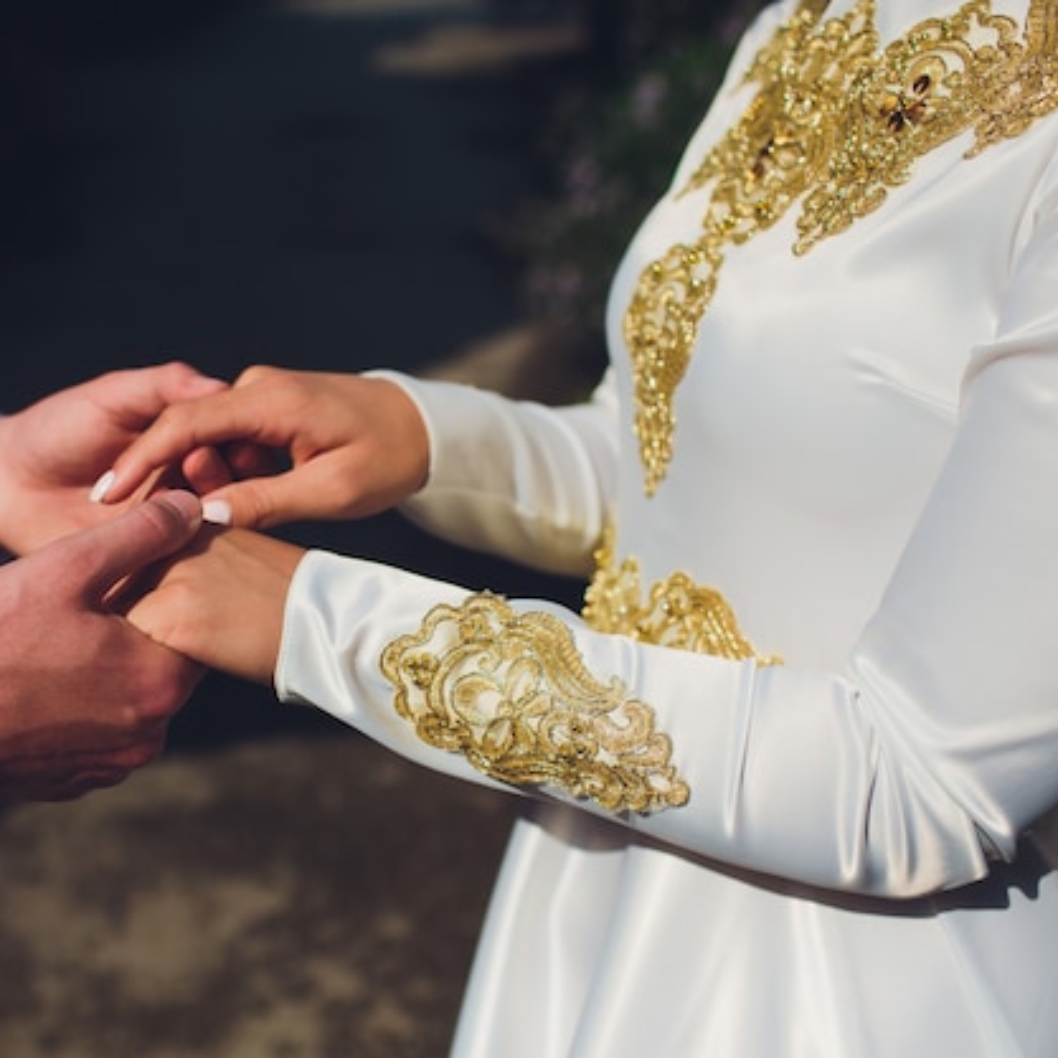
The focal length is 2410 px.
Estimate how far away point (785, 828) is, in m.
1.080
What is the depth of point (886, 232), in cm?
111.6
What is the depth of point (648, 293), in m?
1.256
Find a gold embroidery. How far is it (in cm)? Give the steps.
Position in the image: (529, 706)
Edges: (402, 638), (686, 792)
Apparent size = sqrt((686 - 402)**2 + (792 - 638)**2) = 323 px
Real size ~ 15.0 cm
Distance = focal length * real size / apparent size = 2410 * 15.0 / 323 = 111.9 cm
